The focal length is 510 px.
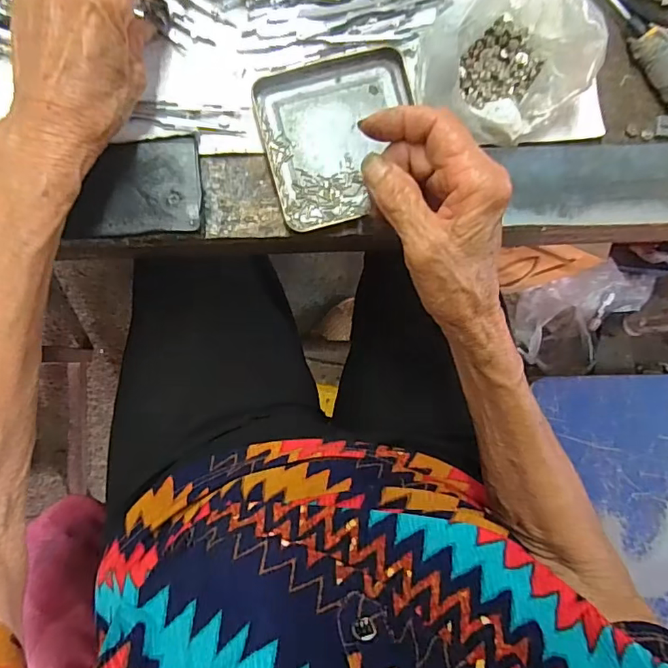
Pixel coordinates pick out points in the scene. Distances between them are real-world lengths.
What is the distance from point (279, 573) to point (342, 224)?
20.6 cm

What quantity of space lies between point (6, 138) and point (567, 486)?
0.360 m

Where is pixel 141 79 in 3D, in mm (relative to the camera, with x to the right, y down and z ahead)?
(-105, -138, 273)

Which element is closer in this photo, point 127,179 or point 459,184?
point 459,184

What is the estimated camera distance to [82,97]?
0.244m

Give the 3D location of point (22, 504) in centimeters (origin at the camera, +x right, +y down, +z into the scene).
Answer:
(-16.1, 8.8, 25.2)

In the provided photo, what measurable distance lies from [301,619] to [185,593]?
65mm

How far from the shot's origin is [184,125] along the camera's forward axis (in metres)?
0.306

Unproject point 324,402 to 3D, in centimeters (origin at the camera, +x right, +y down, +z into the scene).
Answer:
(-1.0, 6.8, 50.6)

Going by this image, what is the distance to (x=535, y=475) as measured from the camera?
12.11 inches

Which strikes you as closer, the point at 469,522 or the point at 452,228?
the point at 452,228

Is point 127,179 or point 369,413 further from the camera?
point 369,413

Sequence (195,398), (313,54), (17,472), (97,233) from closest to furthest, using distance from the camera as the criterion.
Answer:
(17,472) → (97,233) → (313,54) → (195,398)

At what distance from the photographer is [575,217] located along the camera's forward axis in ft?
1.131

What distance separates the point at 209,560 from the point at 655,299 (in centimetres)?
116.7

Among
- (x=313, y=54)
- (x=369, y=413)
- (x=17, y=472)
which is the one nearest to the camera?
(x=17, y=472)

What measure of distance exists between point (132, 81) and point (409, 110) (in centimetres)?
14.7

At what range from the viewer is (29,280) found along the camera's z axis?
0.241m

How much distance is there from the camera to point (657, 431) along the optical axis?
3.105 feet

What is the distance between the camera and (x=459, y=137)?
25.0cm

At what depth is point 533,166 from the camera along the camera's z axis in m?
0.341

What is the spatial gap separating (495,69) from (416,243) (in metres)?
0.174

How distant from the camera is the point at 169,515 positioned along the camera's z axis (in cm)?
36.2
